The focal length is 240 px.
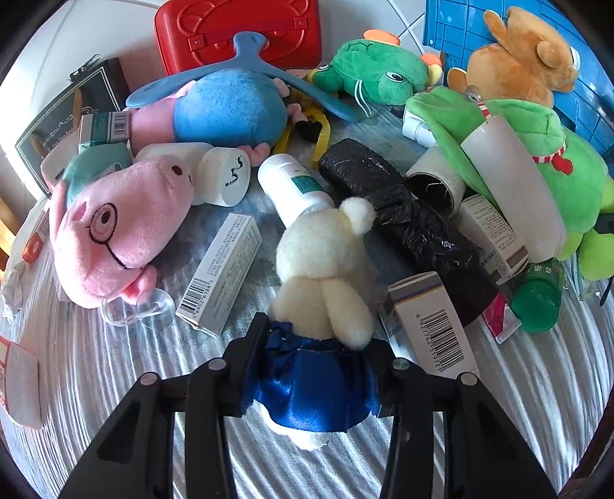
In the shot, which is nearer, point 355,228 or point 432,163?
point 355,228

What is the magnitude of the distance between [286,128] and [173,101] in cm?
11.9

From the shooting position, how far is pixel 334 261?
3.98 inches

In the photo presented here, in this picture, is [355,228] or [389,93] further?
[389,93]

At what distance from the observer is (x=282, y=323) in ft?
0.30

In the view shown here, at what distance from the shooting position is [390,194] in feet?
0.45

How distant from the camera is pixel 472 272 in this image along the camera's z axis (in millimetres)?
105

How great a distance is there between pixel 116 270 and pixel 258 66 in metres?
0.26

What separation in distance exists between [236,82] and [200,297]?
0.17 m

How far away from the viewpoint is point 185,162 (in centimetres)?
13.7

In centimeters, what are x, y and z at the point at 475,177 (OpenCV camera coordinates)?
(11.7, -5.7, 12.4)

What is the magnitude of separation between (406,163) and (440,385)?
19.8 cm

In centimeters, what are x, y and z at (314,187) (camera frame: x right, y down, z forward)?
(0.5, -4.4, 13.9)

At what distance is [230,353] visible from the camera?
3.15 inches

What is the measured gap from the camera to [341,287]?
0.10 m

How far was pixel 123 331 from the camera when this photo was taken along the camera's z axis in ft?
0.41

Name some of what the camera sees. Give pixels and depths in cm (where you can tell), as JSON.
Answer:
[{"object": "desk", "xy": [115, 384]}, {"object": "box", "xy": [430, 326], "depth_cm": 9.3}, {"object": "white bear", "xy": [322, 269], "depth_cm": 10.1}]
